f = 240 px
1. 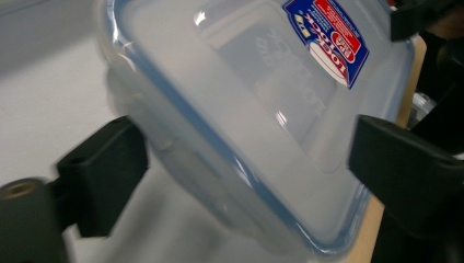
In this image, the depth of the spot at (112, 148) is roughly 7.6 centimeters.
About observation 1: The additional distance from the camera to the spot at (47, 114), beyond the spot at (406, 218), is 5.9 centimeters.
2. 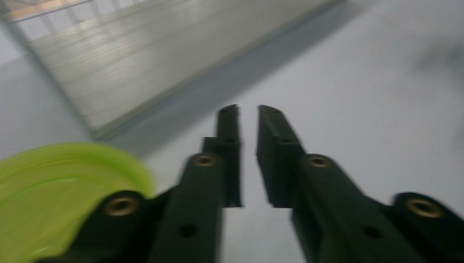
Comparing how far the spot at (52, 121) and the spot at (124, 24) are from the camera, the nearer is the spot at (52, 121).
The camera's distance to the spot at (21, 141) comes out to 19.3 centimeters.
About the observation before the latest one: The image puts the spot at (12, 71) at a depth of 13.5 centimeters.
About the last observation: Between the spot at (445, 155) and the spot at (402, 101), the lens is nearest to the spot at (445, 155).
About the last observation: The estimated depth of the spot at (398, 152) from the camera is 20.6 centimeters.
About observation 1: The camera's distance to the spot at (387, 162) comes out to 7.9 centimeters.
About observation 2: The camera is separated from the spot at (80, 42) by 24.7 centimeters.
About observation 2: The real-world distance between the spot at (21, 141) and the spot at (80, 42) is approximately 11.5 centimeters.
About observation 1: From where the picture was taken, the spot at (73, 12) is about 16.6 centimeters away.
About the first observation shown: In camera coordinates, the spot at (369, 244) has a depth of 16.2 centimeters.
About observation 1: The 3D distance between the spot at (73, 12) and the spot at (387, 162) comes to 20.8 centimeters.
